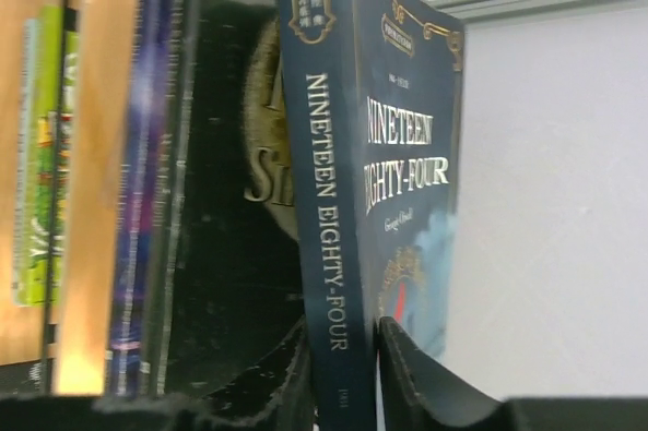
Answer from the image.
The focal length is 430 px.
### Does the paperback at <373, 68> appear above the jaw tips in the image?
yes

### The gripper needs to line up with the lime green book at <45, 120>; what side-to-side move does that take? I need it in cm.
left: 20.0

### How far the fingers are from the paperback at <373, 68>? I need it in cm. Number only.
8.3

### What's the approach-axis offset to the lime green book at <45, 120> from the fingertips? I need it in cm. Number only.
17.1

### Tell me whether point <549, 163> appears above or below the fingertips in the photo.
above

